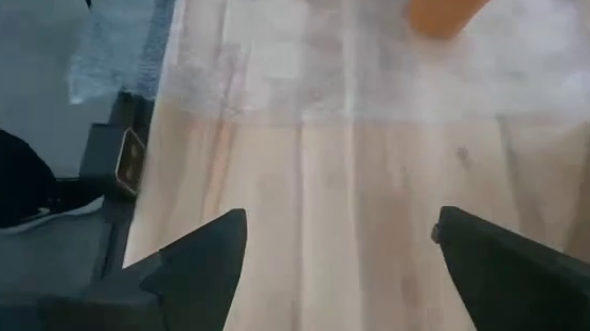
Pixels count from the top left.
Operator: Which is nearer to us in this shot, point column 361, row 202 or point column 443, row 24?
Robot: Point column 361, row 202, it seems.
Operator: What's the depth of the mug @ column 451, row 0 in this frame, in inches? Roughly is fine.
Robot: About 14 inches from the camera.
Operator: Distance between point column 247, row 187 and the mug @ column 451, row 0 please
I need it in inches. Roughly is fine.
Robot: About 12 inches, straight-line.
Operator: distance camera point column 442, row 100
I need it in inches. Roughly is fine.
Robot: Close to 14 inches.
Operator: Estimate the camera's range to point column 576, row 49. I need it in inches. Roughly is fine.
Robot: Depth: 17 inches.
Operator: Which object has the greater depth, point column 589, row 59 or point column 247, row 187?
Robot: That would be point column 589, row 59.
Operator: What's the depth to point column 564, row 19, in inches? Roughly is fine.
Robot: 17 inches from the camera.
